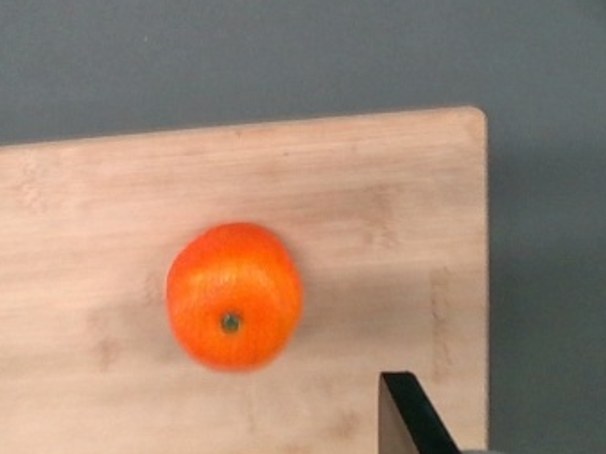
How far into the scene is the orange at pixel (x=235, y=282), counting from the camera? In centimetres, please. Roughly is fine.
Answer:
~32 centimetres
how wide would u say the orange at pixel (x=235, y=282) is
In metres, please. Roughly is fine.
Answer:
~0.06 metres
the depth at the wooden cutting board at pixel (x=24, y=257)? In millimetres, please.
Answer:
~375 millimetres
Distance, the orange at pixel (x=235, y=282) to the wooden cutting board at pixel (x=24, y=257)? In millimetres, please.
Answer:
~125 millimetres
